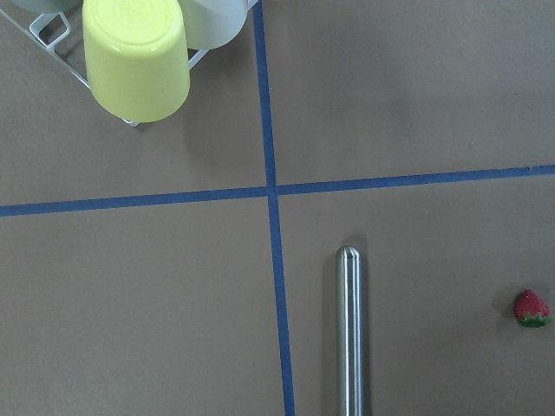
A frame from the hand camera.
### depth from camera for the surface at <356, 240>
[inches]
The camera is separated from the surface at <356, 240> by 15.7 inches.

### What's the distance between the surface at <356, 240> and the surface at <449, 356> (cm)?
As the crow flies, the surface at <356, 240> to the surface at <449, 356> is 14.9 centimetres.

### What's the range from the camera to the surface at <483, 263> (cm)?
Relative to the camera, the surface at <483, 263> sits at a depth of 40.6 centimetres.

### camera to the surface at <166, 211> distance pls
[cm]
The distance from the camera to the surface at <166, 211> is 38.9 centimetres.

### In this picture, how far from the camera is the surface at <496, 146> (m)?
The range from the camera to the surface at <496, 146> is 0.410 metres.

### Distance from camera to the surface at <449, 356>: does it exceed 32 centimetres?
Yes

